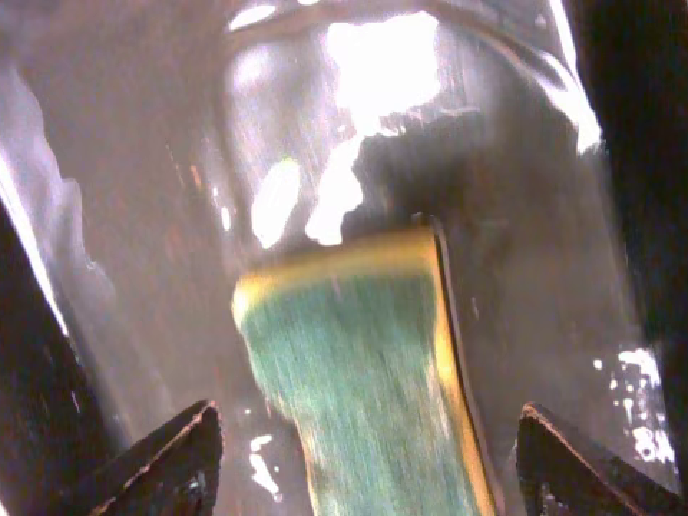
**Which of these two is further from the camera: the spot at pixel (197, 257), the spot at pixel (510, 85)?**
Of the spot at pixel (197, 257) and the spot at pixel (510, 85), the one farther from the camera is the spot at pixel (197, 257).

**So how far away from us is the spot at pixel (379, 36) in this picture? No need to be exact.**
The image puts the spot at pixel (379, 36) at a depth of 5 inches.

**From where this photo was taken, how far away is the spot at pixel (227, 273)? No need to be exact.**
The depth of the spot at pixel (227, 273) is 6 inches.

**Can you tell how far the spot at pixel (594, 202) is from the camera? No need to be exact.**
The spot at pixel (594, 202) is at a depth of 5 inches.

